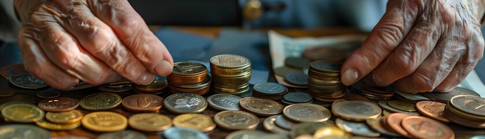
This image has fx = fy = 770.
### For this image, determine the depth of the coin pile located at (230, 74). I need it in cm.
approximately 42.8 centimeters

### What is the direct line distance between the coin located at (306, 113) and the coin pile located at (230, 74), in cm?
approximately 5.2 centimeters

